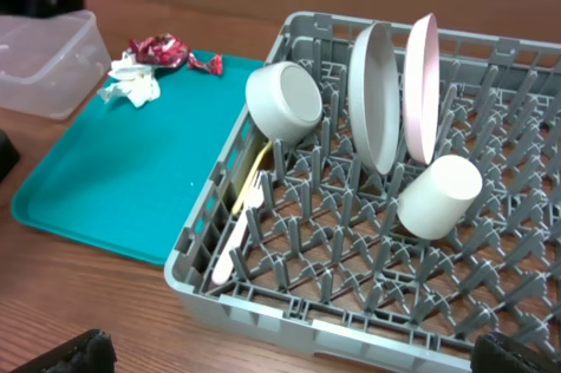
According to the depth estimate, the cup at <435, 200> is 0.41m from the camera.
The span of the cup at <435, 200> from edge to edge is 0.06m.
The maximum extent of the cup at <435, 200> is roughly 0.10m.
